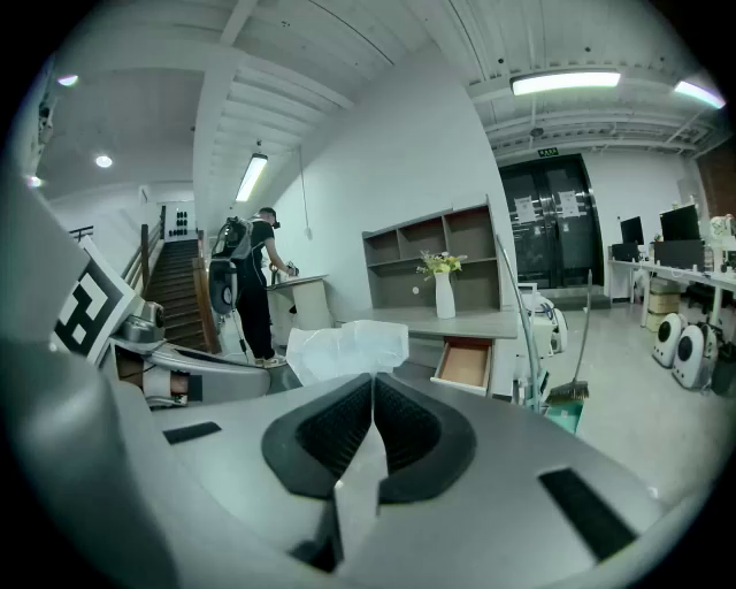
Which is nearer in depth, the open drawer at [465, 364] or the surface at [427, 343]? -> open drawer at [465, 364]
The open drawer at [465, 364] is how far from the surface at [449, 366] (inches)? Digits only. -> 2.7
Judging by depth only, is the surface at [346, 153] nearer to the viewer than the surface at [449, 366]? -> No
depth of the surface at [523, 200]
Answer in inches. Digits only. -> 92.2
